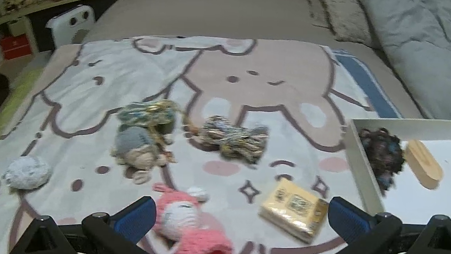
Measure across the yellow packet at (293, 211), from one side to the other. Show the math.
Real span ≈ 5.6 cm
Opposite edges: (283, 230), (305, 190)
Apparent span = √((305 - 283)² + (230 - 190)²) = 46 px
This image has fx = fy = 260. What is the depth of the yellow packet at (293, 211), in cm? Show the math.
Distance = focal length × real span / apparent span = 260 × 5.6 / 46 = 31.7 cm
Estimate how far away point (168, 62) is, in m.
0.530
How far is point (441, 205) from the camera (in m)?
0.317
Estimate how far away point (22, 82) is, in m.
0.655
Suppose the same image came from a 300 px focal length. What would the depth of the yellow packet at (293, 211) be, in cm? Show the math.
Distance = focal length × real span / apparent span = 300 × 5.6 / 46 = 36.5 cm
